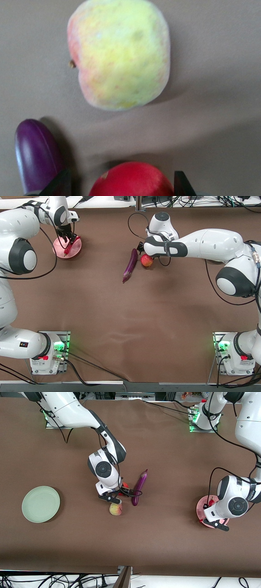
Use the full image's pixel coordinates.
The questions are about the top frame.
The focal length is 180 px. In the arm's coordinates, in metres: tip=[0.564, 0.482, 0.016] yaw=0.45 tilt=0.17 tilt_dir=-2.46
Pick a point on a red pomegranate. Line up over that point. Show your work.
Red pomegranate: at (129, 192)
Going straight down, the gripper lands at: (123, 175)
Gap right in the picture ≈ 0.011 m
Gap up in the picture ≈ 0.004 m
Picture right, in the arm's axes = (cos(yaw), sin(yaw)) = (cos(0.45), sin(0.45)) = (0.900, 0.435)
Picture up, in the arm's axes = (-sin(yaw), cos(yaw)) = (-0.435, 0.900)
Move = gap right · picture right + gap up · picture up = 0.011 · (0.900, 0.435) + 0.004 · (-0.435, 0.900) = (0.008, 0.008) m
New position = tip + move = (0.564, 0.482) + (0.008, 0.008) = (0.572, 0.490) m
Distance to move = √(0.008² + 0.008²) = 0.011 m
Lined up before moving (within 0.02 m)? 0.011 < 0.02, so yes
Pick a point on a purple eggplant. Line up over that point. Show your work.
Purple eggplant: at (36, 151)
Going straight down, the gripper lands at: (123, 175)
Gap right in the picture ≈ -0.080 m
Gap up in the picture ≈ 0.023 m
Picture right, in the arm's axes = (cos(yaw), sin(yaw)) = (cos(0.45), sin(0.45)) = (0.900, 0.435)
Picture up, in the arm's axes = (-sin(yaw), cos(yaw)) = (-0.435, 0.900)
Move = gap right · picture right + gap up · picture up = -0.080 · (0.900, 0.435) + 0.023 · (-0.435, 0.900) = (-0.082, -0.014) m
New position = tip + move = (0.564, 0.482) + (-0.082, -0.014) = (0.482, 0.468) m
Distance to move = √((-0.082)² + (-0.014)²) = 0.083 m
Lined up before moving (within 0.02 m)? 0.083 ≥ 0.02, so no
